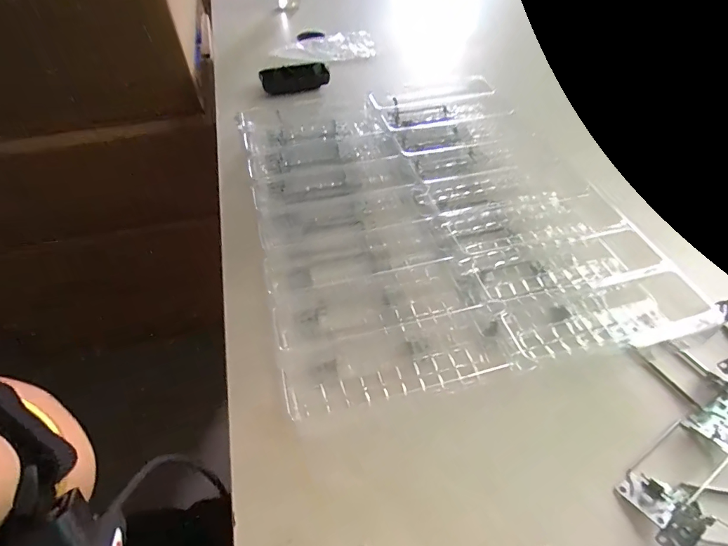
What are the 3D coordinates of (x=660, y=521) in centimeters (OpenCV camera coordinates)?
(19.8, 16.5, 26.6)

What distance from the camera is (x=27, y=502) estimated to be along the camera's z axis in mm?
123

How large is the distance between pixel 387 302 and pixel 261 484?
0.577ft

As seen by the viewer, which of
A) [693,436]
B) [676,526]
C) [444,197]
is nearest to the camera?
[676,526]

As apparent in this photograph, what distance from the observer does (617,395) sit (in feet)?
1.018

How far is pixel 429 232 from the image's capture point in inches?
15.12

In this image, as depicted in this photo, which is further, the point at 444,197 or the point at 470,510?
the point at 444,197

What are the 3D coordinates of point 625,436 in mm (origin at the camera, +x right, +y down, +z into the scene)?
(198, 123, 302)

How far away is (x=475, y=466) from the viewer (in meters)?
0.292

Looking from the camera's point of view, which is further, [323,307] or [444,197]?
[444,197]

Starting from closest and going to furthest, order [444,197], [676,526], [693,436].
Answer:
[676,526], [693,436], [444,197]

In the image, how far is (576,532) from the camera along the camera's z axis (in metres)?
0.271

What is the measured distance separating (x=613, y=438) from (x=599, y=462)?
0.022 meters

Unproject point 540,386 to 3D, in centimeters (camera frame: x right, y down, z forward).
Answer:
(13.7, 8.8, 31.2)

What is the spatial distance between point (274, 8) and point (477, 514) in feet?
3.366

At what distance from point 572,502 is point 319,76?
641 millimetres

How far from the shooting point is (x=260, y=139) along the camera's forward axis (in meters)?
0.510

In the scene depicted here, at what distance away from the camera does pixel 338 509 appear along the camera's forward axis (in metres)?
0.279

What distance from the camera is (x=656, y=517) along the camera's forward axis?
0.880 ft

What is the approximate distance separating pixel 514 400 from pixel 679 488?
0.126m

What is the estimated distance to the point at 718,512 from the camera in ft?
0.901

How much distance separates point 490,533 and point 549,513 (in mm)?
45

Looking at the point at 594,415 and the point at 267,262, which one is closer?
the point at 594,415
